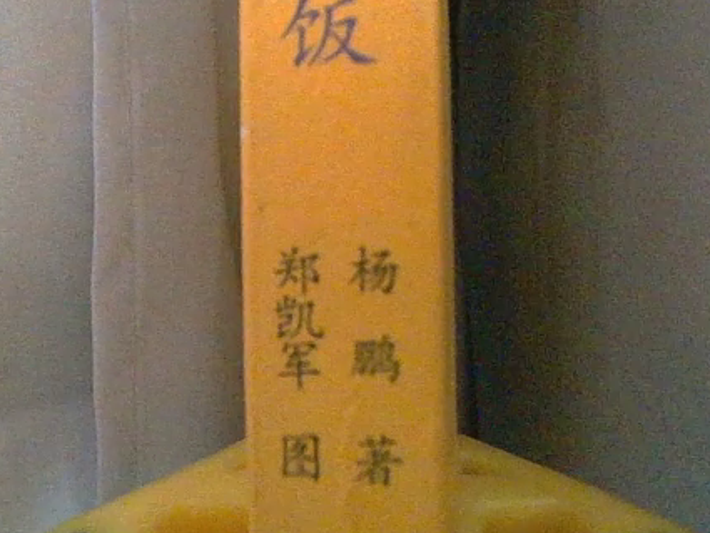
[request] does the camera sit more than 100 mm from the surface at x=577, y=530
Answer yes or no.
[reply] No
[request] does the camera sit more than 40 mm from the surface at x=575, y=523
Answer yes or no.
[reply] Yes
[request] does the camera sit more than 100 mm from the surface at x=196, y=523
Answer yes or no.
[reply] No
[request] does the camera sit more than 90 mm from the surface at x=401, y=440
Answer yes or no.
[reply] No
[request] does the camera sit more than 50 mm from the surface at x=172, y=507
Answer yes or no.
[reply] Yes
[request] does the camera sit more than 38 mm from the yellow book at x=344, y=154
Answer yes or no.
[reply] Yes
